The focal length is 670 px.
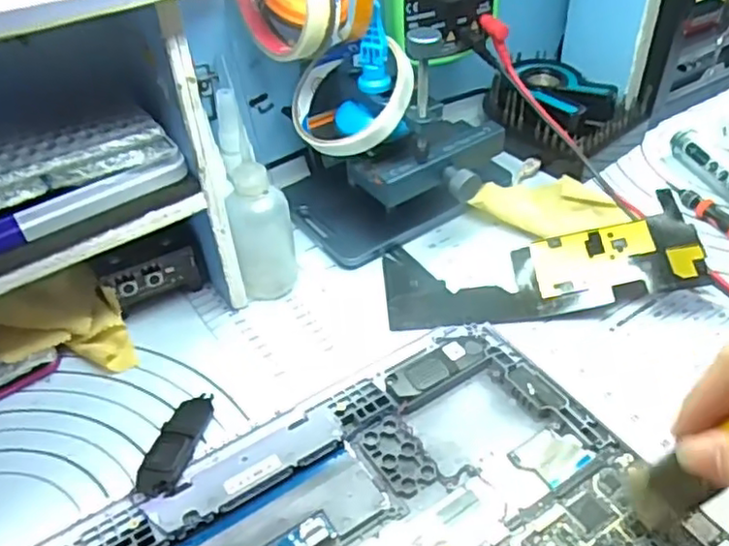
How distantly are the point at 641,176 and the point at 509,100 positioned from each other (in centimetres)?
12.0

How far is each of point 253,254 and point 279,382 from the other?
0.273 ft

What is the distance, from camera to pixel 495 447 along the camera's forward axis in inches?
13.64

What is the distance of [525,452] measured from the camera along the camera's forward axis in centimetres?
34.3

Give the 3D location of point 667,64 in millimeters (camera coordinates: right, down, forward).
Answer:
(242, -167, 528)

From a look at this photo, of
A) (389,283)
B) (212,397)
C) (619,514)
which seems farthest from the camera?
(389,283)

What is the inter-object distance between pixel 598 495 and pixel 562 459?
2.5 cm

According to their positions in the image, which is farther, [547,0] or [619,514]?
[547,0]

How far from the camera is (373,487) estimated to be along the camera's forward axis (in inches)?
13.16

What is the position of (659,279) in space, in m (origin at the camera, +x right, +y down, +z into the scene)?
(0.182, 0.004, 0.408)

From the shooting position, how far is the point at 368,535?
31.7cm

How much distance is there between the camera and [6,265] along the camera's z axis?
334 millimetres

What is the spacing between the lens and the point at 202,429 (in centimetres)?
36.6

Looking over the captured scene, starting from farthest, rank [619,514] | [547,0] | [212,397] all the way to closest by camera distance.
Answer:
[547,0] > [212,397] > [619,514]

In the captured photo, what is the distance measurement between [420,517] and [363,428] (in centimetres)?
5.7

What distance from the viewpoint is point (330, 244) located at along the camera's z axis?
464mm

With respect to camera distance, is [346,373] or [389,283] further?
[389,283]

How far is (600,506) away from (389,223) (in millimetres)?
242

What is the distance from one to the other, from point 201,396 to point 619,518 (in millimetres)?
228

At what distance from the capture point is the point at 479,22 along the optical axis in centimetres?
47.3

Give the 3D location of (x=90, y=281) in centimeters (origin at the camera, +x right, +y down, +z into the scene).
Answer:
(-16.2, 0.5, 41.0)

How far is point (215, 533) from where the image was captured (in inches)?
12.66

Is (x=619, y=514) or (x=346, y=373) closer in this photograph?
(x=619, y=514)
